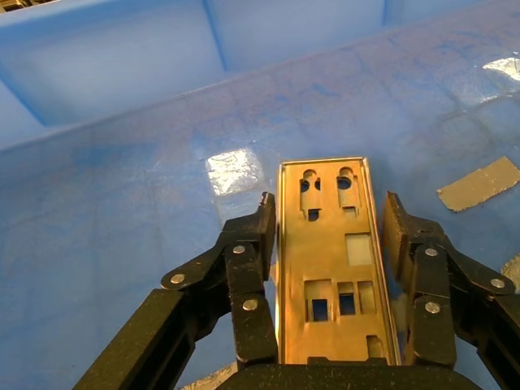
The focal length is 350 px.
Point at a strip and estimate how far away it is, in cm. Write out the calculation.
Pixel: (495, 178)
Edges: (473, 171), (487, 199)
Apparent span = √((487 - 473)² + (199 - 171)²) = 31 px
True span ≈ 1.8 cm
Distance from the camera = focal length · true span / apparent span = 350 · 1.8 / 31 = 20.3 cm
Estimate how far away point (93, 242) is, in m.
0.193
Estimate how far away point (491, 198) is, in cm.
18.9
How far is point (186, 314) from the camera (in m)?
0.101
